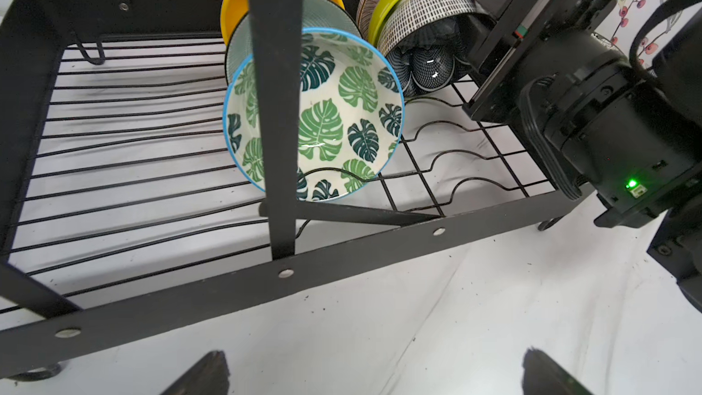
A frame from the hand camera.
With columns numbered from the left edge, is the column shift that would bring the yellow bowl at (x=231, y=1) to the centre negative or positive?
positive
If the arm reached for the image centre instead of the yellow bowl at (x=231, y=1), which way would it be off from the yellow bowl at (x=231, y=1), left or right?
right
